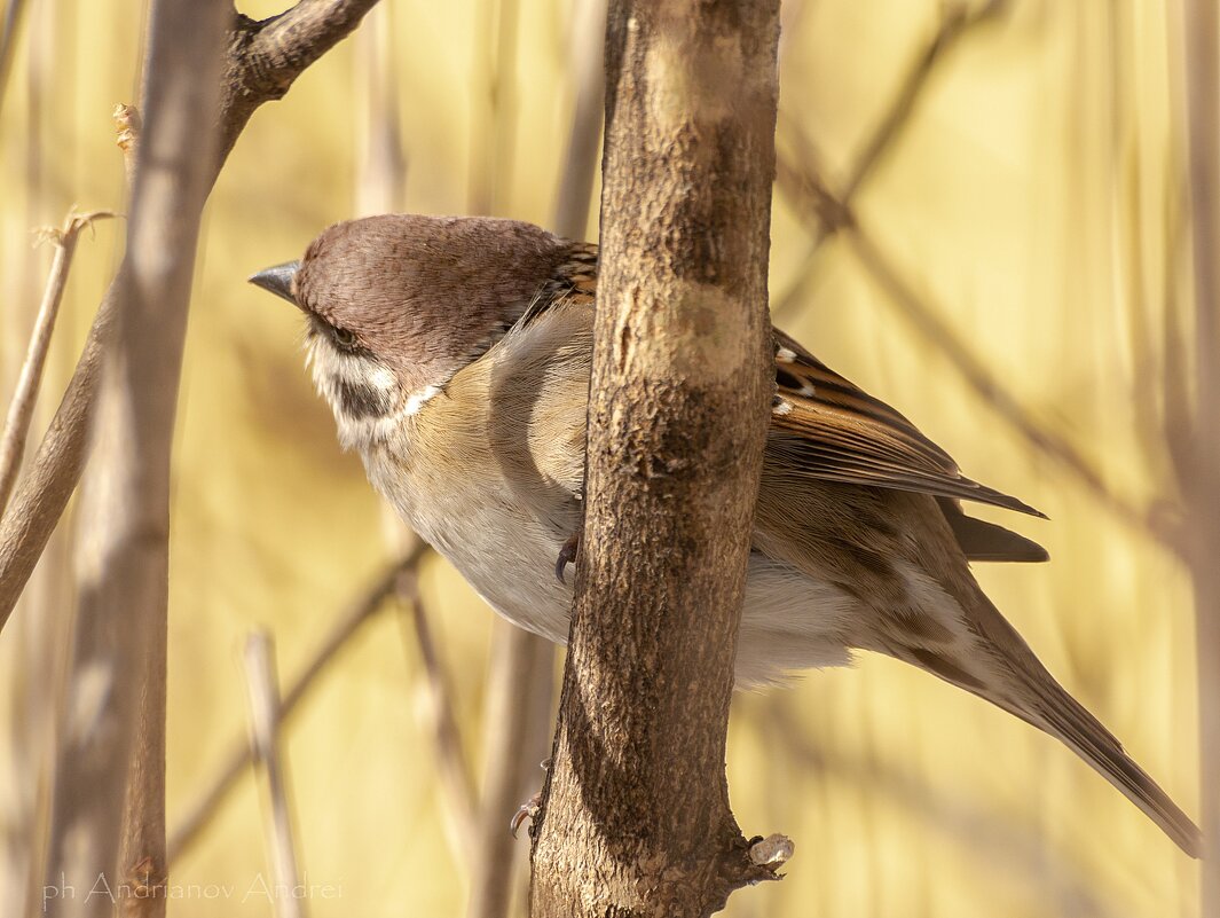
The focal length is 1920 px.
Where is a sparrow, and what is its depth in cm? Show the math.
Position in the image: (513, 470)
Edge pixels: (265, 273), (1195, 829)
Size in pixels = √((1195 - 265)² + (829 - 273)²) = 1084 px
True size ≈ 13.2 cm
Depth = focal length · true size / size in pixels = 1920 · 13.2 / 1084 = 23.4 cm
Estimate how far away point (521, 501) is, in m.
0.221
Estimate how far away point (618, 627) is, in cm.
17.5
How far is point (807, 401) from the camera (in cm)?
22.8
